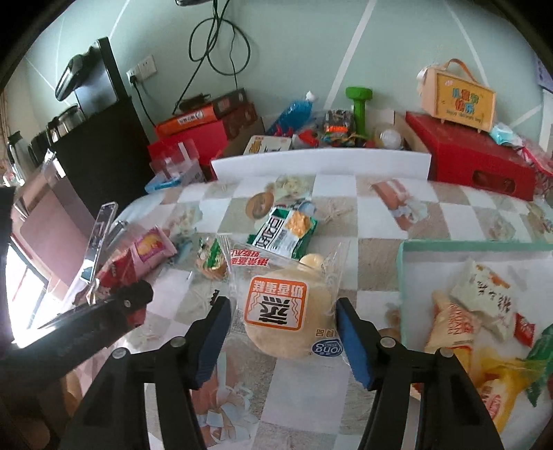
From the camera, point column 445, row 188 is more distant than point column 347, row 370 by 10.2 cm.
